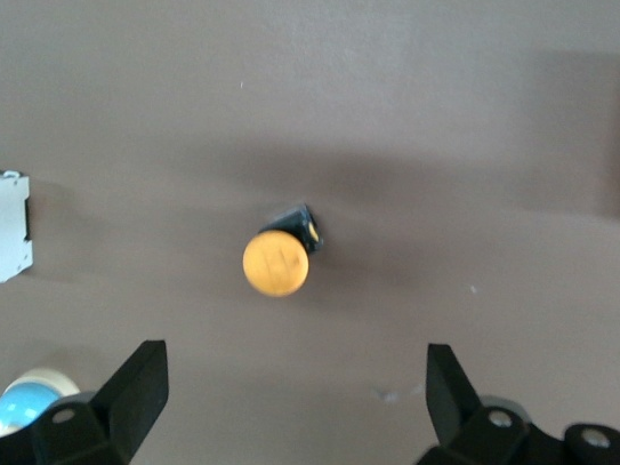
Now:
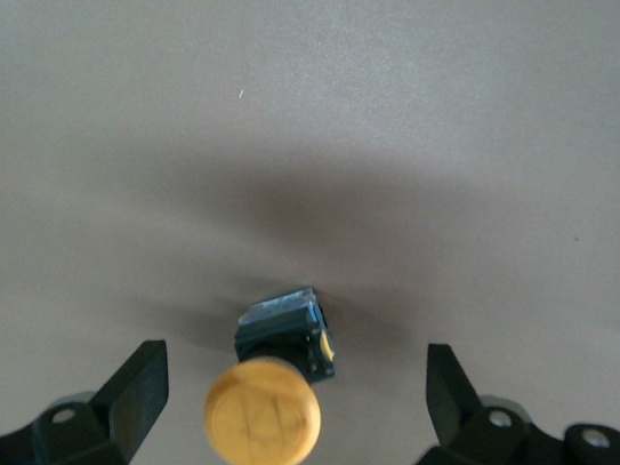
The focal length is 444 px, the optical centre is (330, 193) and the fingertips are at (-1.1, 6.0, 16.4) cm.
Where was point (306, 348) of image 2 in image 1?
[300, 232]
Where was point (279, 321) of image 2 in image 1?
[283, 220]
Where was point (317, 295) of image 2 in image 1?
[308, 206]
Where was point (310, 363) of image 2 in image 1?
[304, 242]
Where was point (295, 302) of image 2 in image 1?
[293, 211]
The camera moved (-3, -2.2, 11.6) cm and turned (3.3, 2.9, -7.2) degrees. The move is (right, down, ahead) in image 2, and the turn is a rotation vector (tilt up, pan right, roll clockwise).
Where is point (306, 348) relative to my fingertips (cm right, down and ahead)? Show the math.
Match in image 1: (300, 232)
Lens distortion: small
With the camera's turn undone = (300, 232) rotated by (-3.3, -2.9, 7.2) degrees = (271, 253)
Parallax in y = 253 - 348 = -95 px
Pixels from centre = 253 - 193 = 60 px
Depth = (focal length * move down - pixels from centre * move ahead) / parallax = (444 * (-2.2) - 60 * 11.6) / (-95) = (-976.8 - 696) / (-95) = -1672.8 / (-95) = 17.6 cm
Right of the camera = (x - centre x) * depth / focal length = (306 - 330) * 17.6 / 444 = -1.0 cm
Down from the camera = (y - centre y) * depth / focal length = (348 - 193) * 17.6 / 444 = 6.1 cm
Offset = (right, down, depth) - fingertips = (-1.0, 6.1, 17.6) - (-1.1, 6.0, 16.4) = (0.1, 0.1, 1.2) cm
Would the fingertips close on that exact spot? maybe
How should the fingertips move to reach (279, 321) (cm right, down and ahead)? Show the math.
Match in image 1: (283, 220)
Lens distortion: small
With the camera's turn undone = (283, 220) rotated by (-3.3, -2.9, 7.2) degrees = (255, 238)
Parallax in y = 238 - 321 = -83 px
Pixels from centre = 238 - 193 = 45 px
Depth = (focal length * move down - pixels from centre * move ahead) / parallax = (444 * (-2.2) - 45 * 11.6) / (-83) = (-976.8 - 522) / (-83) = -1498.8 / (-83) = 18.1 cm
Right of the camera = (x - centre x) * depth / focal length = (279 - 330) * 18.1 / 444 = -2.1 cm
Down from the camera = (y - centre y) * depth / focal length = (321 - 193) * 18.1 / 444 = 5.2 cm
Offset = (right, down, depth) - fingertips = (-2.1, 5.2, 18.1) - (-1.1, 6.0, 16.4) = (-1.0, -0.8, 1.7) cm
Would the fingertips close on that exact spot? no
